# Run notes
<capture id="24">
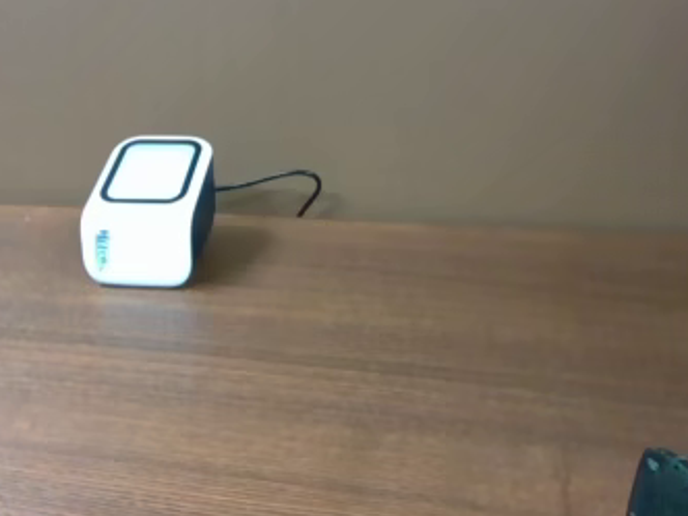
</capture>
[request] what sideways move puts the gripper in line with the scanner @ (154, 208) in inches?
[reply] left by 4.7 inches
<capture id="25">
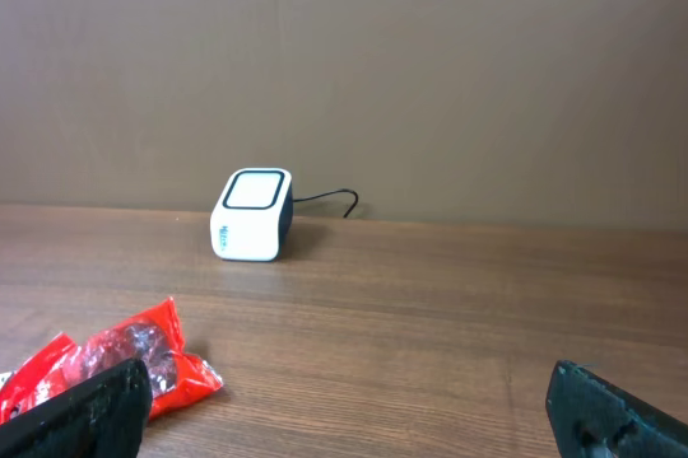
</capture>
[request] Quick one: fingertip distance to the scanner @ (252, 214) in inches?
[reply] ~17.2 inches
